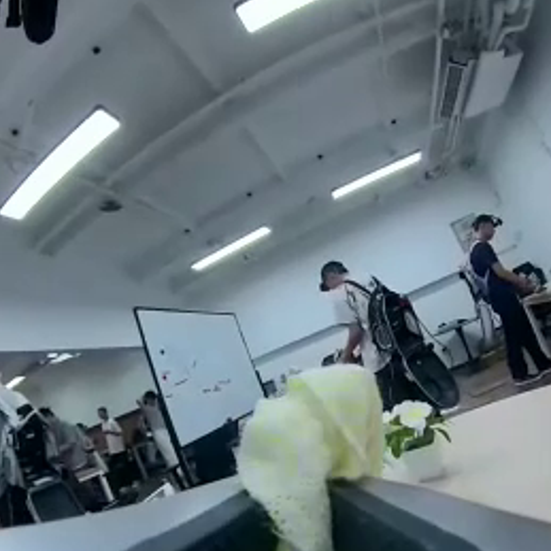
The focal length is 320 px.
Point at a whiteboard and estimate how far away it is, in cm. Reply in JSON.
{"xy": [196, 354], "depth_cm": 237.5}
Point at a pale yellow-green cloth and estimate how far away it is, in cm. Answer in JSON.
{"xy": [313, 437], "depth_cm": 9.6}
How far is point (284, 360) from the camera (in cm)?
529.9
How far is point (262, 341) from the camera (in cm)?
543.0
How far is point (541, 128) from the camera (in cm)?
287.1
